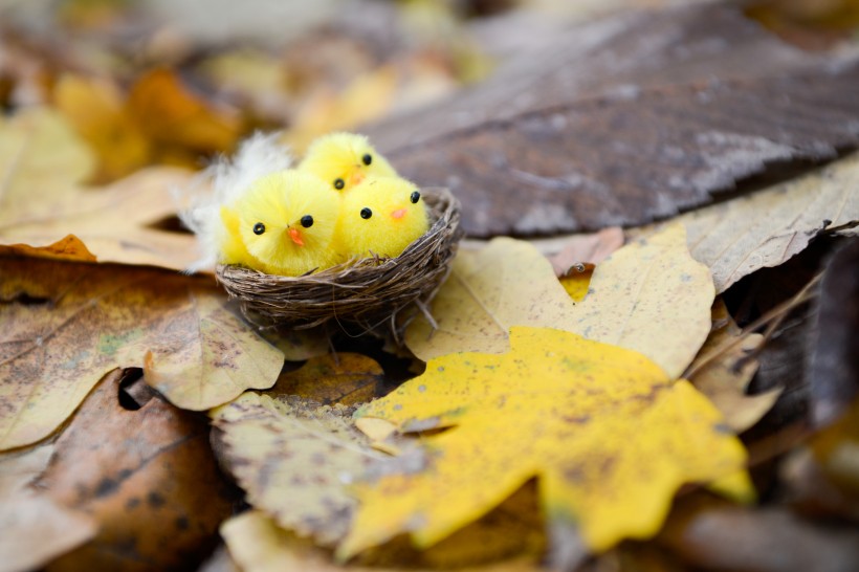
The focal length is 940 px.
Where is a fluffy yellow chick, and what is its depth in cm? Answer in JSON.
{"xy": [285, 224], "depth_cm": 21.2}
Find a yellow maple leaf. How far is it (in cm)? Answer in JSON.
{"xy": [546, 437], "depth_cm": 17.8}
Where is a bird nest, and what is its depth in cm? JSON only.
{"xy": [356, 283], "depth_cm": 21.2}
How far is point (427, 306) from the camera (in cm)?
23.3
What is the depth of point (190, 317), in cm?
22.8
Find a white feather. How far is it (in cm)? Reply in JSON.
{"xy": [226, 191], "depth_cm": 24.2}
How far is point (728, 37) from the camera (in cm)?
31.9
